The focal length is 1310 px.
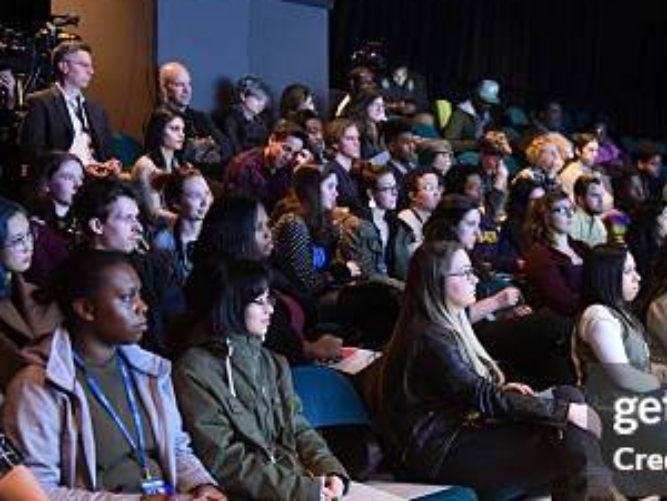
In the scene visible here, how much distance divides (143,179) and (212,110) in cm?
211

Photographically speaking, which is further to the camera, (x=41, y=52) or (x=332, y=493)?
(x=41, y=52)

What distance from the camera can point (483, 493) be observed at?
12.2ft

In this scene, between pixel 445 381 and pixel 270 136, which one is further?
pixel 270 136

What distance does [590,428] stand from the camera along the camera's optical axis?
12.4 feet

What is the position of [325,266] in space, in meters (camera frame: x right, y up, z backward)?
(-0.03, -0.07, -5.64)

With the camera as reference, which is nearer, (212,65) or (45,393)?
(45,393)

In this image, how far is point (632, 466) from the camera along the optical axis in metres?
4.34

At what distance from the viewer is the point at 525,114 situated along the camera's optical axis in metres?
11.9

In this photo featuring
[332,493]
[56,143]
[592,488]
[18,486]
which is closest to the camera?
[18,486]

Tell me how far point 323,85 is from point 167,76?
6.14 ft

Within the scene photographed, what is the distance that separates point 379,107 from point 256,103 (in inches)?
36.7

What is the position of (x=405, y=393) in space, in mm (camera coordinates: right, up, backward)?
(210, -414, -3795)

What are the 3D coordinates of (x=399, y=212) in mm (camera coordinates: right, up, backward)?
(325, 187, -6486)

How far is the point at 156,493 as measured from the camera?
2892 millimetres

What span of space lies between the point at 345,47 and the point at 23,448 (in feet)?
26.9

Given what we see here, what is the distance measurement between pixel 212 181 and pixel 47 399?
383cm

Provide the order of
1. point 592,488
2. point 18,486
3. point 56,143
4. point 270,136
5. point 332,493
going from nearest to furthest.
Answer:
point 18,486
point 332,493
point 592,488
point 56,143
point 270,136

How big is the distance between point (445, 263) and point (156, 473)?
1201mm

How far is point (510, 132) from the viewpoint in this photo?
10487mm

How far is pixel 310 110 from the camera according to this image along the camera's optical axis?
718 centimetres

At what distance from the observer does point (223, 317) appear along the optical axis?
128 inches

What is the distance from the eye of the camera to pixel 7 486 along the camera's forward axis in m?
2.58
